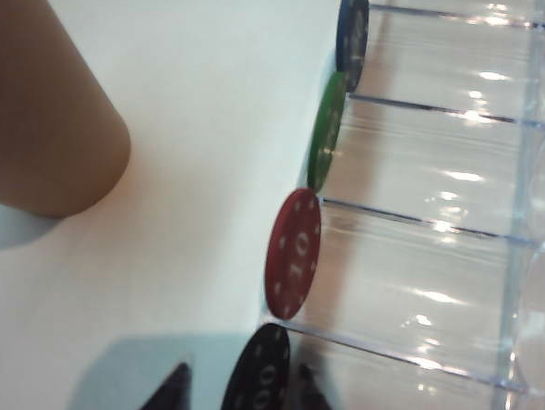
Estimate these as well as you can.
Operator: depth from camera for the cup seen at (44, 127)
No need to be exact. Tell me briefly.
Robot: Its depth is about 12cm.
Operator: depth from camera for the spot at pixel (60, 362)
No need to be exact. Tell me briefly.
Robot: Its depth is about 14cm.
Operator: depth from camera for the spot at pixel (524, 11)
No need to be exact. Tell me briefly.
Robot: Its depth is about 16cm.
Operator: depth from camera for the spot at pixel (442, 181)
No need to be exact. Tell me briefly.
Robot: Its depth is about 14cm.
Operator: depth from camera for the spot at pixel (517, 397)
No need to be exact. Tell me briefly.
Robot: Its depth is about 12cm.
